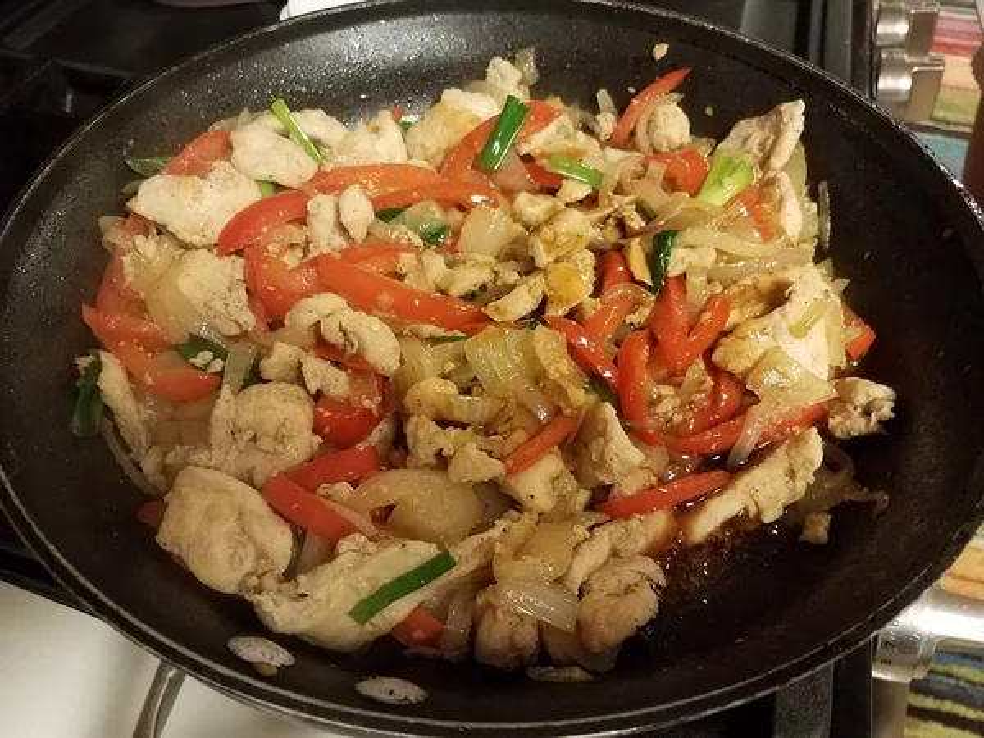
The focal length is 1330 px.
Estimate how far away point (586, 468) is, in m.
0.393
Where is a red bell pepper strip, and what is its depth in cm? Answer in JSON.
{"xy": [394, 296], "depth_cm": 42.5}
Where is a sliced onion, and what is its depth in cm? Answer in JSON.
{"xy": [538, 602], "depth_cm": 36.2}
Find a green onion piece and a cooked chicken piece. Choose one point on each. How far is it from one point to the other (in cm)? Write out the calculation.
Green onion piece: at (400, 587), depth ≈ 36.0 cm
Cooked chicken piece: at (758, 487), depth ≈ 38.6 cm
Difference in the image plane ≈ 10.5 cm
Depth difference = 38.6 − 36.0 = 2.6 cm
Straight-line distance = √(difference in the image plane² + depth difference²) = √(10.5² + 2.6²) = 10.8 cm
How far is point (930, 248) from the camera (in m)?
0.407
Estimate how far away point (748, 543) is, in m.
0.394
